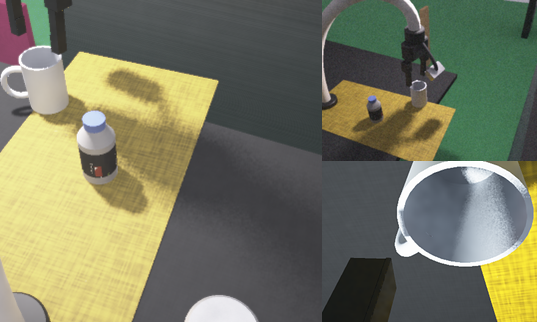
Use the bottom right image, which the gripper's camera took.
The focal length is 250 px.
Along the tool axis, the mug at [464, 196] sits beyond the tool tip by 10 cm.
